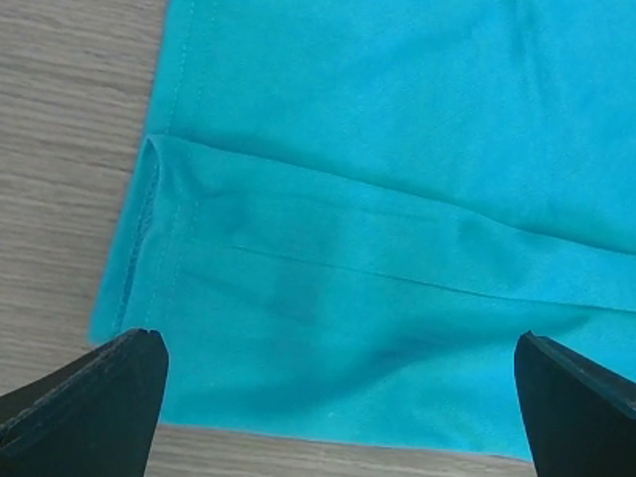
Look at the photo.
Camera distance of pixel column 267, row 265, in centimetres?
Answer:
Approximately 24.2 centimetres.
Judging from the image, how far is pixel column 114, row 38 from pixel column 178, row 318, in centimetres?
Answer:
Approximately 10.9 centimetres.
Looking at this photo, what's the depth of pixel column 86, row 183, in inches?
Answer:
Approximately 9.5 inches.
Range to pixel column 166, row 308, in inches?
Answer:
Approximately 9.4 inches.
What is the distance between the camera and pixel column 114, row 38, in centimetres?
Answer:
Approximately 24.2 centimetres.
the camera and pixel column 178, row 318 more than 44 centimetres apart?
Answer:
No.
